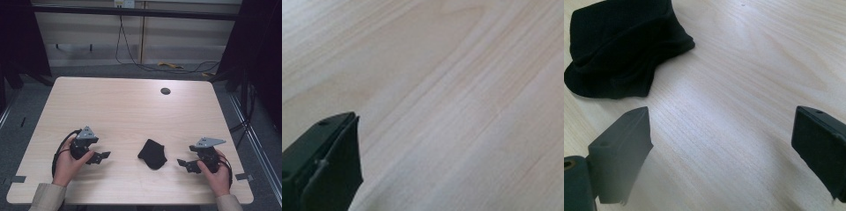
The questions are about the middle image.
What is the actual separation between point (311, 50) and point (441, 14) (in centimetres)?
6.9

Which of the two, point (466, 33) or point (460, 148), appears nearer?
point (460, 148)

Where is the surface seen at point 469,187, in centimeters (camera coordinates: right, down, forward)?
(1.9, 3.3, 13.0)

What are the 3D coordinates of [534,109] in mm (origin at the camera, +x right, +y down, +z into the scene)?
(52, 2, 148)

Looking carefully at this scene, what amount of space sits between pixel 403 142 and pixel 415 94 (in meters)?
0.025

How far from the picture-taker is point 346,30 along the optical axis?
170 mm

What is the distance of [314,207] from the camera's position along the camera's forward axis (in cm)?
7.1

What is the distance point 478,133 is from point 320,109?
2.76 inches

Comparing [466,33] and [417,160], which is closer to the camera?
[417,160]

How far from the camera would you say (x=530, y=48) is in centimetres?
16.7

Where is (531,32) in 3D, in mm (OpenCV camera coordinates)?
(59, -39, 173)

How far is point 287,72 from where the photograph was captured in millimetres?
156

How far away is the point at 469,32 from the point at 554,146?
0.073 m

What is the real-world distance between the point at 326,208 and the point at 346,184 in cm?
1.2

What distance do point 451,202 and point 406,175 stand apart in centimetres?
2.1

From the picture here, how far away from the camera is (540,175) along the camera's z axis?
13.3cm

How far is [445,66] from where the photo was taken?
16.0 cm

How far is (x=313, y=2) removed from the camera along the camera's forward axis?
18.0 centimetres

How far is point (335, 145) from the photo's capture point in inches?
3.25

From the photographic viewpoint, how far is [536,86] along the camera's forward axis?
0.155 meters
